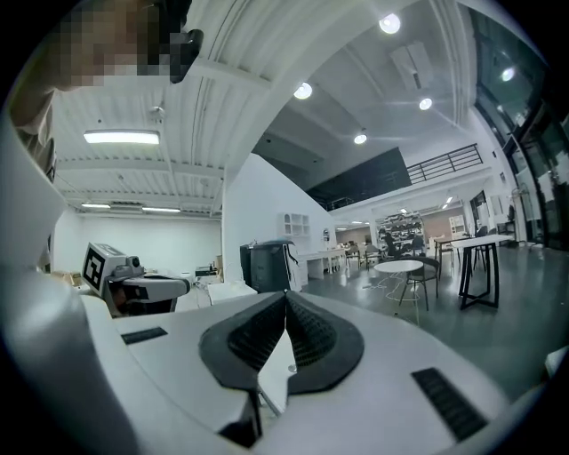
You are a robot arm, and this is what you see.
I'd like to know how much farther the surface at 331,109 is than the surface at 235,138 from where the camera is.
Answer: 266 centimetres.
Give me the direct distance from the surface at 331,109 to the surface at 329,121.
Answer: 63 centimetres.
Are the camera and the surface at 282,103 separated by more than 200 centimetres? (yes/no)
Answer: No.
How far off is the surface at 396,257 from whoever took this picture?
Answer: 409 centimetres.
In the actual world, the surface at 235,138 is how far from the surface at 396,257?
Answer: 591 centimetres.
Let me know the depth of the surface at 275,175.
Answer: 388 centimetres.
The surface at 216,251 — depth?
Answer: 488 centimetres.
